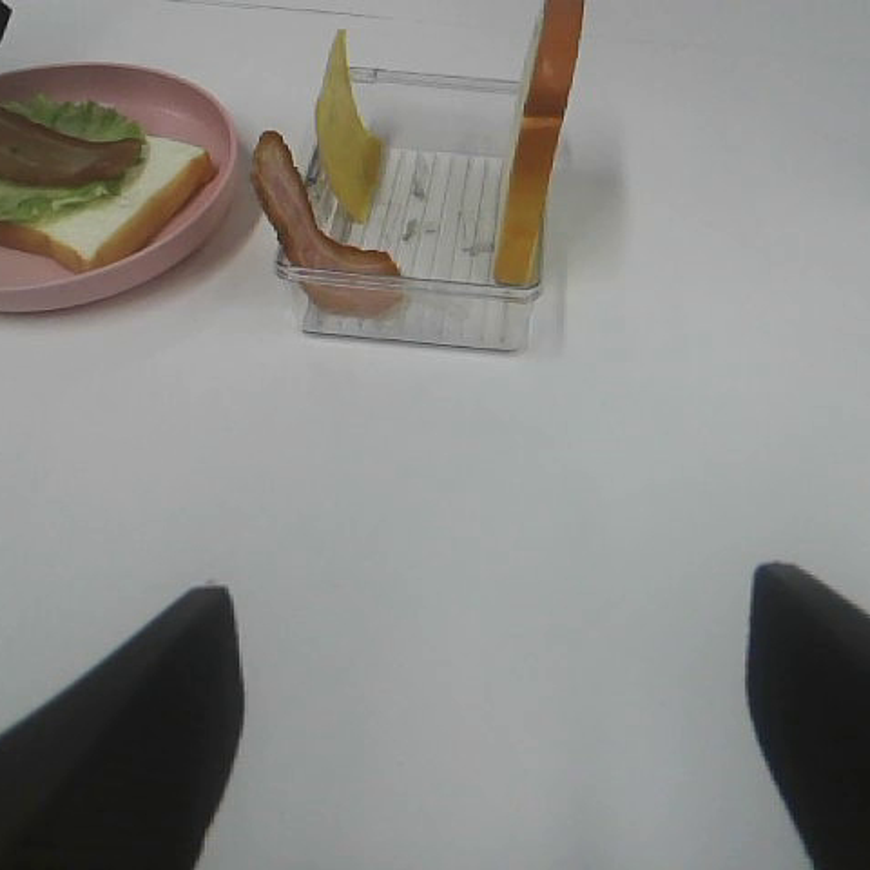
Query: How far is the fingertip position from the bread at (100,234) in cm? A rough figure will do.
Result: 43
